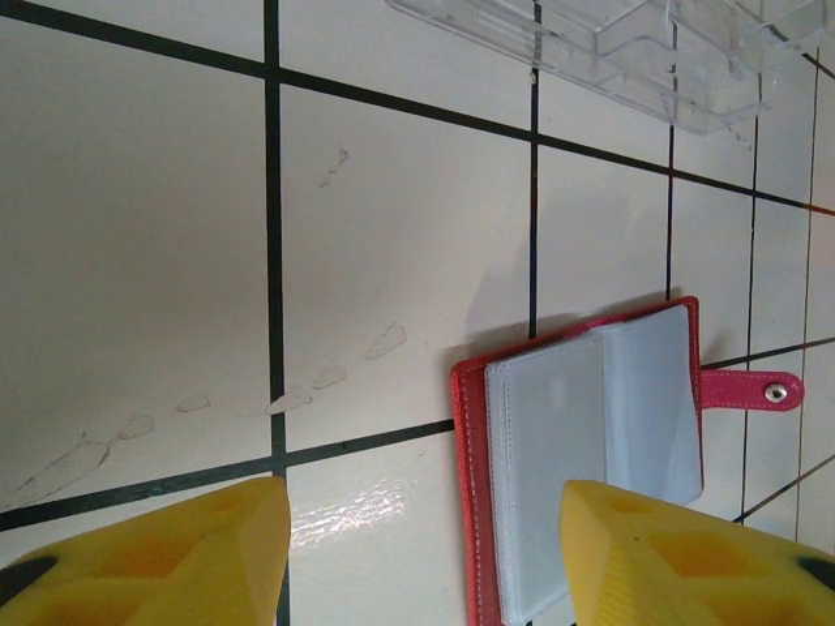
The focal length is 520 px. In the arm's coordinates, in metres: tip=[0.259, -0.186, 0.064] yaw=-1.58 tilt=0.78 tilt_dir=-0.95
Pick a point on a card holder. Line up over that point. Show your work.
Card holder: pixel (587, 457)
Where the gripper would land: (291, 438)
Offset right in the picture ≈ 0.116 m
Offset up in the picture ≈ -0.025 m
Picture right, in the arm's axes = (cos(yaw), sin(yaw)) = (cos(-1.58), sin(-1.58)) = (-0.009, -1.000)
Picture up, in the arm's axes = (-sin(yaw), cos(yaw)) = (1.000, -0.009)
Move = offset right × picture right + offset up × picture up = 0.116 × (-0.009, -1.000) + (-0.025) × (1.000, -0.009) = (-0.026, -0.116) m
Target = tip + move = (0.259, -0.186) + (-0.026, -0.116) = (0.233, -0.302) m
Length of the move = √((-0.026)² + (-0.116)²) = 0.119 m
Lined up before the move (within 0.02 m)? 0.119 ≥ 0.02, so no
